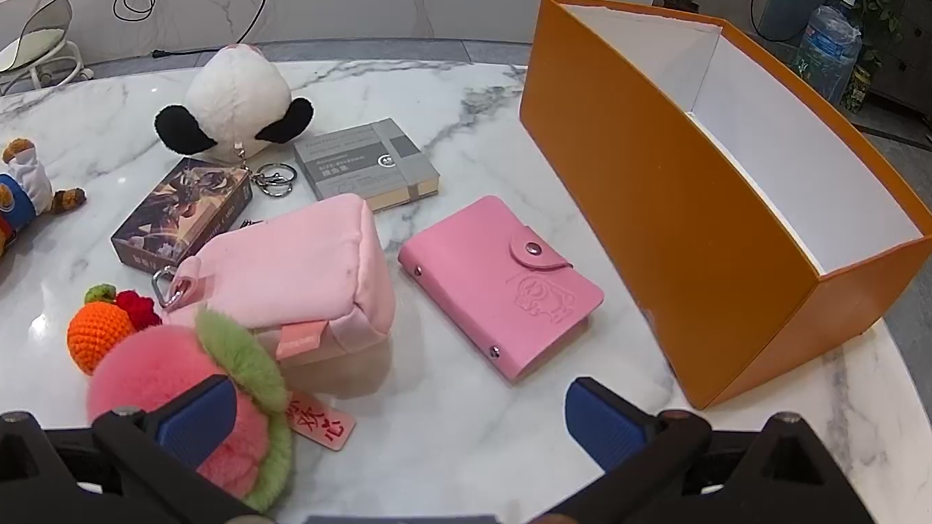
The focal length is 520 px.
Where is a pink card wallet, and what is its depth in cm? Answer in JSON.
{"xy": [502, 288], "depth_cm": 27.8}
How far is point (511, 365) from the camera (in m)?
0.252
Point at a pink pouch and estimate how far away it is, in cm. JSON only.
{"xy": [296, 271], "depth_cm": 23.3}
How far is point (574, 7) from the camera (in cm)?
35.6
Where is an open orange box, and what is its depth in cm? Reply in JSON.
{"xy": [673, 182], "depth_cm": 25.0}
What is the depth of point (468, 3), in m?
1.365
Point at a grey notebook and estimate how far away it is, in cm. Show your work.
Location: (368, 164)
Edges: (308, 182), (425, 155)
Apparent span = √((425 - 308)² + (182 - 155)²) = 120 px
Real span ≈ 8.4 cm
Depth = focal length · real span / apparent span = 520 · 8.4 / 120 = 36.4 cm
